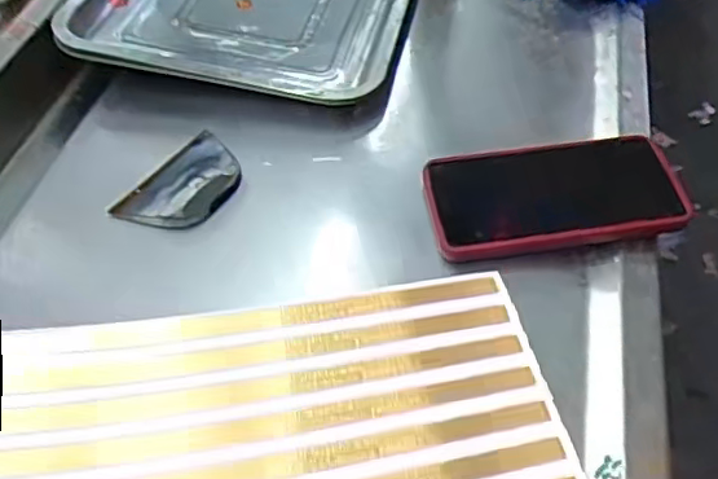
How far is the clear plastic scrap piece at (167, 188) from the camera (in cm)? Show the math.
Opposite edges: (118, 219), (217, 137)
True size ≈ 8.7 cm
Apparent size = sqrt((217 - 118)^2 + (219 - 137)^2) = 129 px
Focal length ≈ 720 px
Depth = focal length * true size / apparent size = 720 * 8.7 / 129 = 48.6 cm
